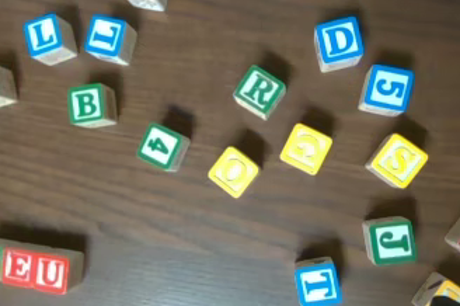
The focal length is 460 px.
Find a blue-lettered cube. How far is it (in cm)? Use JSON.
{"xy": [46, 30], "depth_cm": 37.7}
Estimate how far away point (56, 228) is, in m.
0.408
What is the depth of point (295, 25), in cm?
37.0
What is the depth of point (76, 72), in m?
0.404
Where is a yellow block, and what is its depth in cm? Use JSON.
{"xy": [307, 145], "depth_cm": 34.0}
